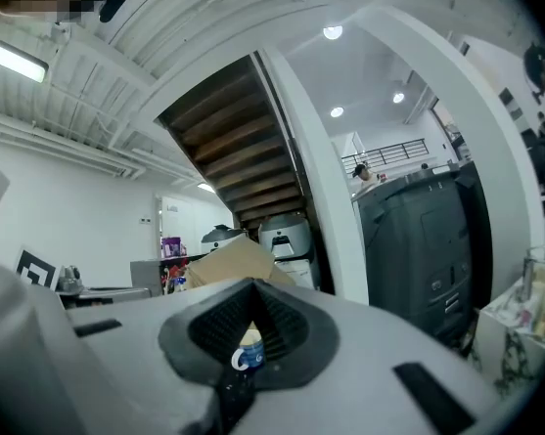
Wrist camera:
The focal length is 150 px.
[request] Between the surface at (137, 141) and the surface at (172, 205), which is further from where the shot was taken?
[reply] the surface at (172, 205)
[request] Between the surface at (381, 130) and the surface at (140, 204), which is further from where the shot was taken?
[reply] the surface at (381, 130)
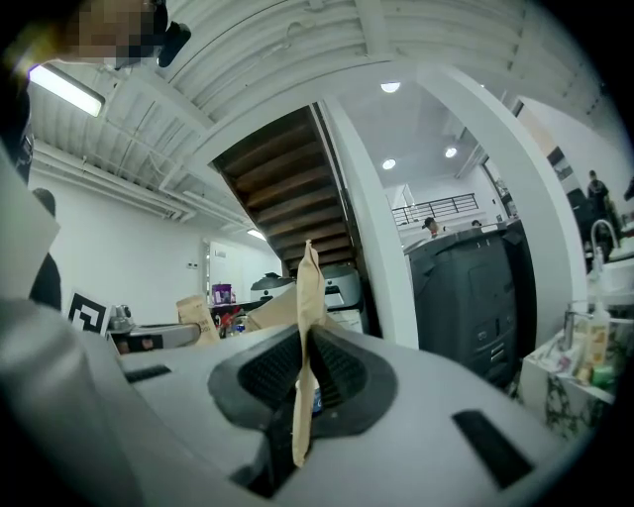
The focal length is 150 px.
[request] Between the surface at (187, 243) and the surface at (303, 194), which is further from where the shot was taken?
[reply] the surface at (187, 243)
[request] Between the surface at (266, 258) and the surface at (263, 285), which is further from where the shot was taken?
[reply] the surface at (266, 258)
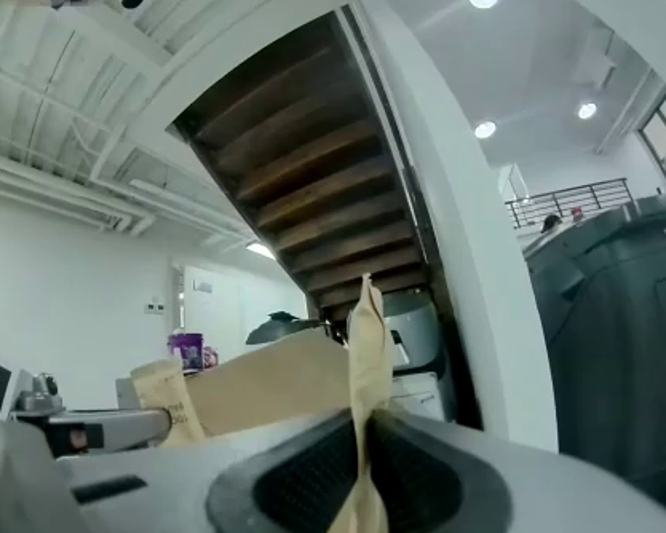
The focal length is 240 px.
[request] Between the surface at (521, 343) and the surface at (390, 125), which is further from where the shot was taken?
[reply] the surface at (390, 125)
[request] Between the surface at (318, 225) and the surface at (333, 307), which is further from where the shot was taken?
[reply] the surface at (333, 307)
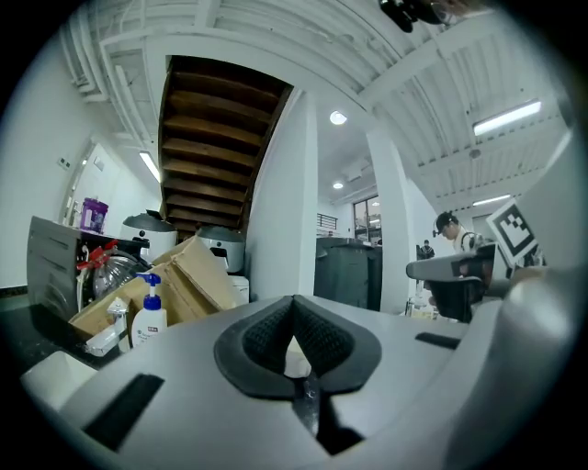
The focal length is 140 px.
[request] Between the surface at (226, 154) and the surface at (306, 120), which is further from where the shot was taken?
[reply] the surface at (226, 154)
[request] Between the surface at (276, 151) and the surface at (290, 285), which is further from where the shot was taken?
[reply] the surface at (276, 151)
